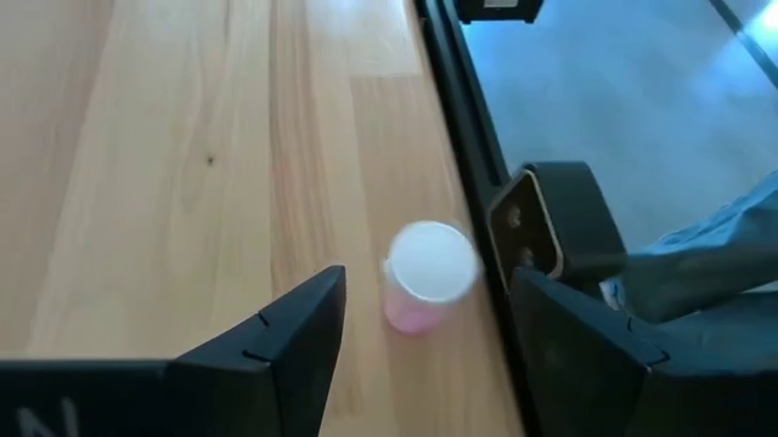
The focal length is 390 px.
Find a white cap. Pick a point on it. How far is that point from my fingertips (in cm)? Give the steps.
Where the fingertips would meet: at (428, 290), depth ≈ 11.0 cm
White cap: at (433, 256), depth ≈ 12.3 cm
Forward = object depth − fingertip depth = 12.3 − 11.0 = 1.3 cm
Right of the fingertips ≈ 0.3 cm
Down from the fingertips ≈ -0.8 cm
Straight-line distance = √(forward² + right² + down²) = √(1.3² + 0.3² + (-0.8)²) = 1.6 cm
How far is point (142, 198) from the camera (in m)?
0.189
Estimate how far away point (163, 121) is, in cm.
21.1
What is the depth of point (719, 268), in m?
0.724
